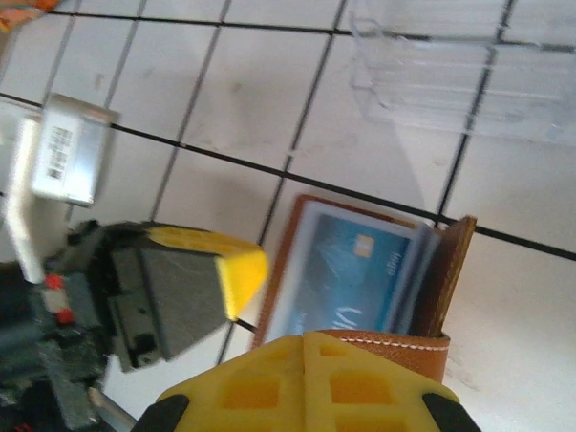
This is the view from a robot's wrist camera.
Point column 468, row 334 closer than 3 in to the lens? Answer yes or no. No.
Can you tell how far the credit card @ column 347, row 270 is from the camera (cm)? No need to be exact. 20 cm.
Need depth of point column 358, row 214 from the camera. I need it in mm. 210 mm.
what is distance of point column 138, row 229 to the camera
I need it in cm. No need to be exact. 19 cm.
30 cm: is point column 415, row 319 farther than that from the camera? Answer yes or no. No.
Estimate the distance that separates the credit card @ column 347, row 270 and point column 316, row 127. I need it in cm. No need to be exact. 9 cm.
